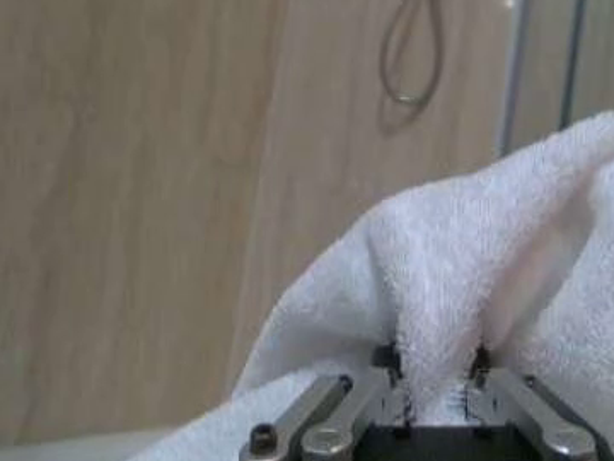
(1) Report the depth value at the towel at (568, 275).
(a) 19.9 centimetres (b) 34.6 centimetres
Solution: (a) 19.9 centimetres
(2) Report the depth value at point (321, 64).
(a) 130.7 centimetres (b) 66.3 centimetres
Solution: (a) 130.7 centimetres
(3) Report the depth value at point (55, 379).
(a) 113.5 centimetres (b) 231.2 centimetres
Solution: (a) 113.5 centimetres
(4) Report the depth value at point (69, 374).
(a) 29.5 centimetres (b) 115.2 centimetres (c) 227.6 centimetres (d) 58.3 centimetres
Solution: (b) 115.2 centimetres
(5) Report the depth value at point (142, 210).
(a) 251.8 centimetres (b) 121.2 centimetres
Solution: (b) 121.2 centimetres
